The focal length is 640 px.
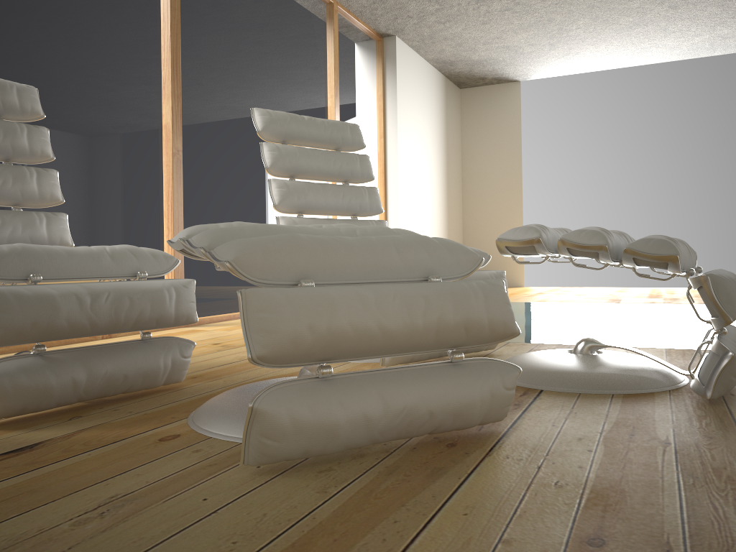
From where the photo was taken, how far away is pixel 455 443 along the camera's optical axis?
1.19 m

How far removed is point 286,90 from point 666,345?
3060mm

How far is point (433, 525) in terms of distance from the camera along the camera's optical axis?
0.82 m

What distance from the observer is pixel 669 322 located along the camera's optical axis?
10.8 ft

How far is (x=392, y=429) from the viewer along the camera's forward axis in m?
1.11

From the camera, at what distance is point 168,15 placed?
11.1 ft

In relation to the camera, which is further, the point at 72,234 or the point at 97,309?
the point at 72,234

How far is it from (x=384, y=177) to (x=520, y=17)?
1835 millimetres

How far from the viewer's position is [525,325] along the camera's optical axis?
325cm

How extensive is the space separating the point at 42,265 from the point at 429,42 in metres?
5.33

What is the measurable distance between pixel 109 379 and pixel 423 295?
2.78 feet

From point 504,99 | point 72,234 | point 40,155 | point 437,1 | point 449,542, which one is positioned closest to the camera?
point 449,542

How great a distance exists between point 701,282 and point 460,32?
4.95 m

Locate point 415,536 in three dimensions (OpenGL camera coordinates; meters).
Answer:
(0.06, -0.35, -0.79)

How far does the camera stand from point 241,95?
3994mm

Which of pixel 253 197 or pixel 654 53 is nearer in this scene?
pixel 253 197

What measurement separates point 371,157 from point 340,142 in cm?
303

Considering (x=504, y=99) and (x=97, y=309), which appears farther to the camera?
(x=504, y=99)

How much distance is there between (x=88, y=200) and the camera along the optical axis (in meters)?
2.91

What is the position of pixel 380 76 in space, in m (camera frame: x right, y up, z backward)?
(0.12, 1.70, -6.00)

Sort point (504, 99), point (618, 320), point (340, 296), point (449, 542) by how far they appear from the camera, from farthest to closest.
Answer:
point (504, 99)
point (618, 320)
point (340, 296)
point (449, 542)

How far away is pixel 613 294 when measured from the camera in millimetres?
5827

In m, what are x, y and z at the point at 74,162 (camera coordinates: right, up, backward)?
(-1.31, 0.42, -2.84)
